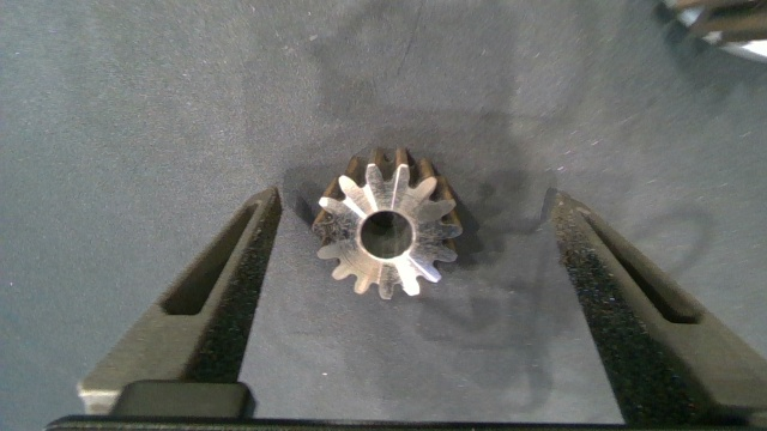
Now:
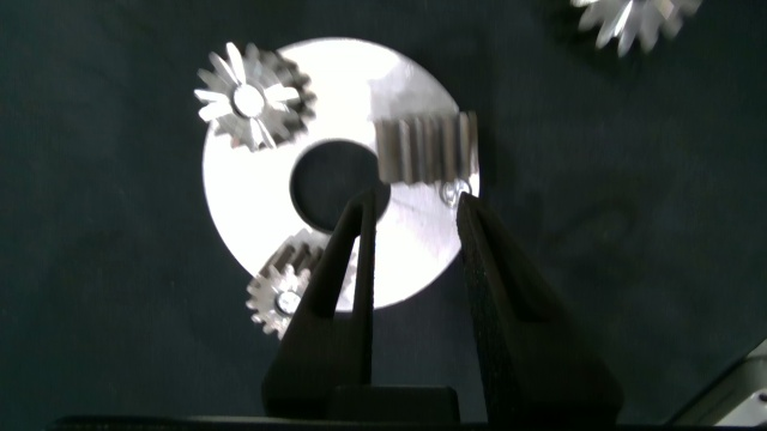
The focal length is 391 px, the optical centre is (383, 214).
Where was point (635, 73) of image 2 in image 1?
out of view
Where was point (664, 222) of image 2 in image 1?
out of view
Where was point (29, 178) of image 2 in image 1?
out of view
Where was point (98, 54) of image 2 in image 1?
out of view
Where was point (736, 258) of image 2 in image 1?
out of view
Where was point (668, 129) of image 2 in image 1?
out of view
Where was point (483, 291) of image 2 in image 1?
on the gripper
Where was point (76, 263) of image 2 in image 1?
out of view
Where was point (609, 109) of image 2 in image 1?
out of view
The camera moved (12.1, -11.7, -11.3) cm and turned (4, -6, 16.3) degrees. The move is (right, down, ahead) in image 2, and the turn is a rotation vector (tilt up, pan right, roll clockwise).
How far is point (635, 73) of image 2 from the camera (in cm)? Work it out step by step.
Same point in image 1: out of view, so can't triangulate
Depth by eye ~ 18.0 cm
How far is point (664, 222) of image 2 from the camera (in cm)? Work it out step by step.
Same point in image 1: out of view, so can't triangulate
Depth by eye ~ 20.2 cm
